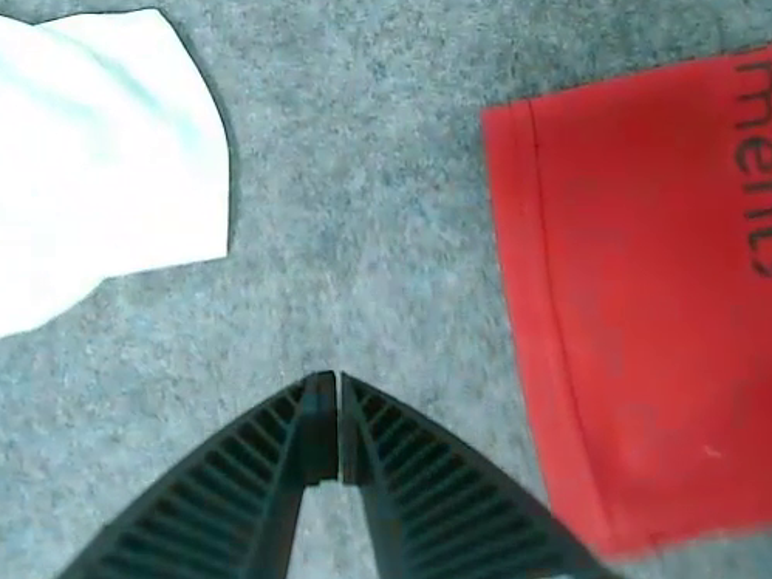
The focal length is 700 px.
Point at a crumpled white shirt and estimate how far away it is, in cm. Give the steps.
Position in the image: (39, 195)
Opposite edges: (56, 20), (56, 316)
Apparent span = 316 − 20 = 296 px
Physical span ≈ 11.0 cm
Depth = focal length × physical span ÷ apparent span = 700 × 11.0 ÷ 296 = 26.0 cm
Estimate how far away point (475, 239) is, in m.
0.241
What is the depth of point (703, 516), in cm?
22.1
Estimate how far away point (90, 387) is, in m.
0.269
